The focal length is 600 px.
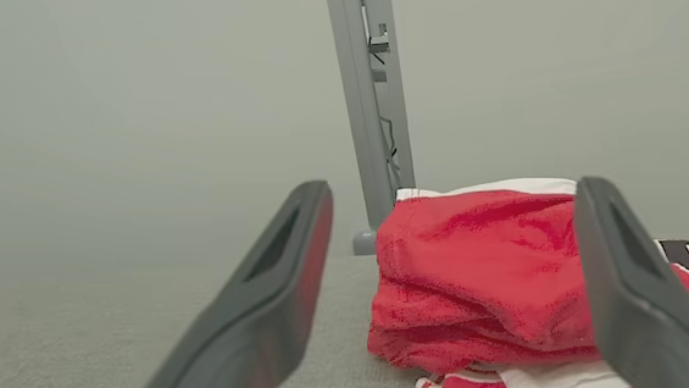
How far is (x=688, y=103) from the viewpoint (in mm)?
648

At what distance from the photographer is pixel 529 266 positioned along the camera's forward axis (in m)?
0.32

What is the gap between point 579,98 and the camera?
0.67 metres

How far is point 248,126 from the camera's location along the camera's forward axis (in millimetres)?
758

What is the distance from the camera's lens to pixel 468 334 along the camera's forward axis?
1.023 feet

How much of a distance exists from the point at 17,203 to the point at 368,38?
0.52 metres

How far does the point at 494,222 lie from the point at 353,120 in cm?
40.1

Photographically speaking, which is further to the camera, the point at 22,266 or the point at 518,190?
the point at 22,266

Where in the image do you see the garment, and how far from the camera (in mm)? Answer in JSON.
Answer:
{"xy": [477, 273], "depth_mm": 307}

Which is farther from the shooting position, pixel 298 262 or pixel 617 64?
pixel 617 64

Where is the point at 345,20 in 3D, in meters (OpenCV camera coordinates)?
(0.000, -0.201, 0.686)

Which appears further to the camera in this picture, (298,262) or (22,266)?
(22,266)

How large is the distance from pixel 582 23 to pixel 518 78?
0.10m

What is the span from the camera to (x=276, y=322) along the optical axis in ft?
0.28

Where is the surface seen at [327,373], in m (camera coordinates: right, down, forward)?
(-0.009, 0.102, 0.355)

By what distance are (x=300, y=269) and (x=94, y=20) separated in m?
0.73

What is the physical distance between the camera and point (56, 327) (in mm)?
468

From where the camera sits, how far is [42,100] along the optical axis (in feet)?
2.59
